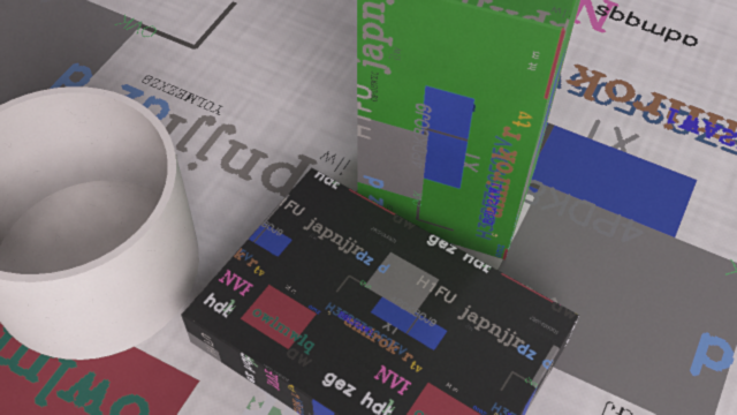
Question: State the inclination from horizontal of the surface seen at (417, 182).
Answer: Approximately 90 deg.

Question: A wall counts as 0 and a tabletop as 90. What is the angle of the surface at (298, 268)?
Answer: Approximately 90 deg.

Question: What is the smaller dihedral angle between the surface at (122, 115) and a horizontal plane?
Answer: Approximately 90 deg.

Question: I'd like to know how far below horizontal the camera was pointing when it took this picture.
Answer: Approximately 55 deg.

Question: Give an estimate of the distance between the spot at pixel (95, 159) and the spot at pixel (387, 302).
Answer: Approximately 16.8 centimeters.

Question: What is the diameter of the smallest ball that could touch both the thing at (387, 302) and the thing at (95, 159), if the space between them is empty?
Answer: Approximately 1.5 centimeters.

